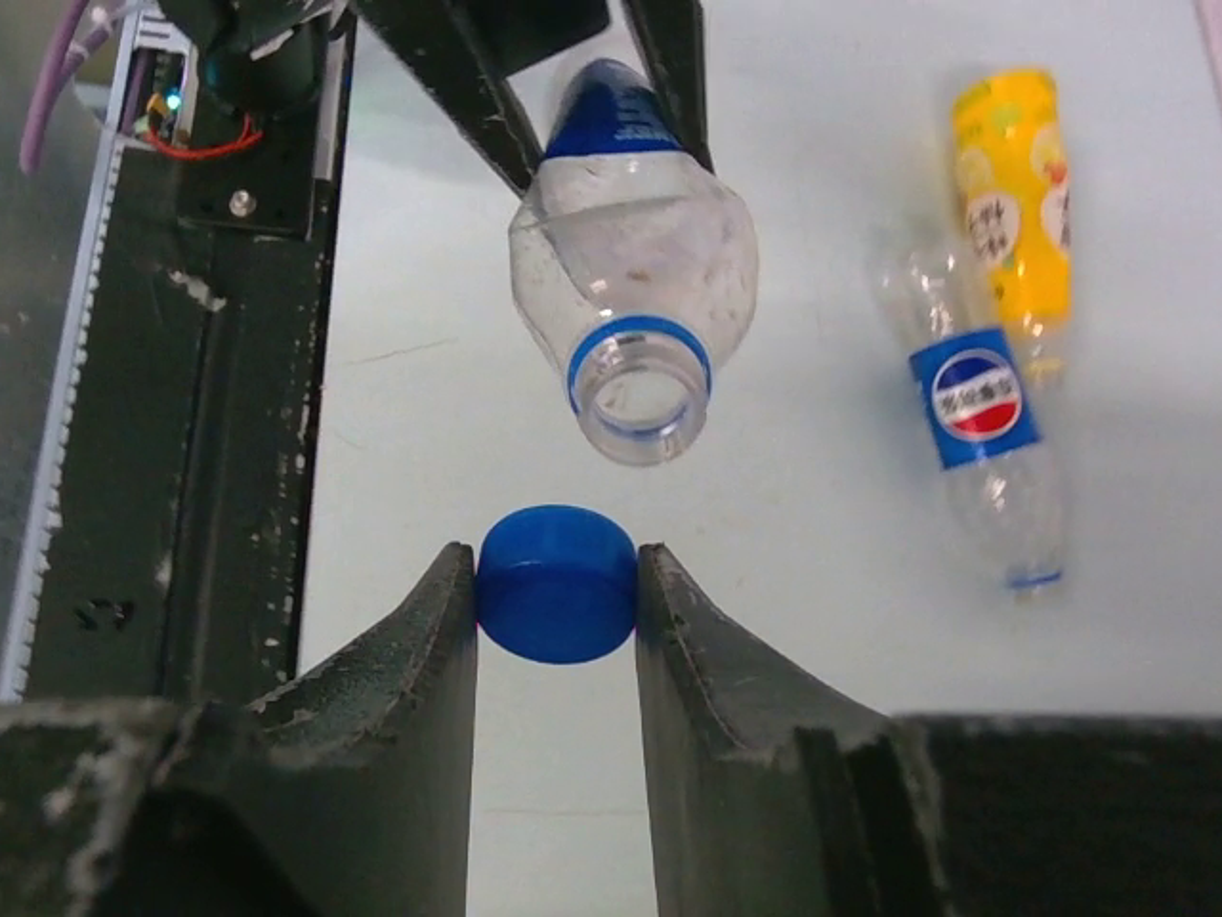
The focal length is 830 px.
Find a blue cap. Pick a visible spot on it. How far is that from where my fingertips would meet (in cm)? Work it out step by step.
Where the fingertips would meet: at (558, 558), depth ≈ 14.9 cm
Blue cap: at (558, 553), depth ≈ 13.2 cm
Ahead = object depth − fingertip depth = 13.2 − 14.9 = -1.7 cm
Right of the fingertips ≈ 0.0 cm
Down from the fingertips ≈ -0.3 cm
Straight-line distance = √(ahead² + right² + down²) = √((-1.7)² + 0.0² + (-0.3)²) = 1.7 cm
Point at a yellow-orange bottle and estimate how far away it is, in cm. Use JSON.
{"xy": [1012, 176], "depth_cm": 52.9}
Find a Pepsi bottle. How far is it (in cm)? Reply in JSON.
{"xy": [1003, 486], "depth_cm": 49.1}
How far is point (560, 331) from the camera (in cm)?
19.1
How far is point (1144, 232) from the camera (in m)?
0.625
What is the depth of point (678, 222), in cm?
19.9
